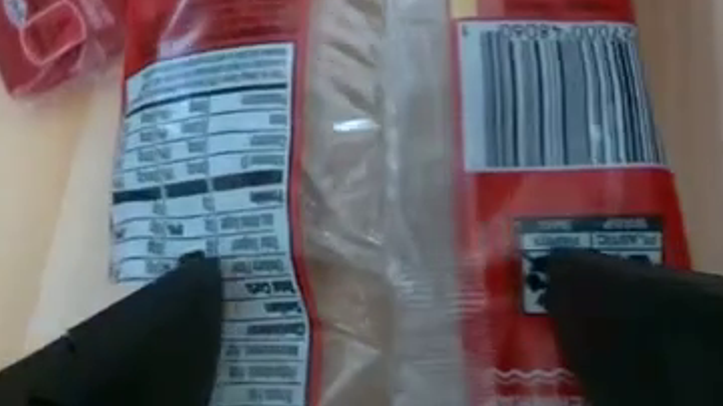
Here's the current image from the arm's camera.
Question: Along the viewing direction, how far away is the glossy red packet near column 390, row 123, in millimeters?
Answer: 113

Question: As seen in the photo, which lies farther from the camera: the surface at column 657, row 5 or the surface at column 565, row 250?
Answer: surface at column 657, row 5

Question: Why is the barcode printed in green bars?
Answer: It isn't; the bars are dark.

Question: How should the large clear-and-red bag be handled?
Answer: Grip it gently so the thin plastic doesn't tear.

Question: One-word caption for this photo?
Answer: Packaging

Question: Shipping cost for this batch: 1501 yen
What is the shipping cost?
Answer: 1501 yen

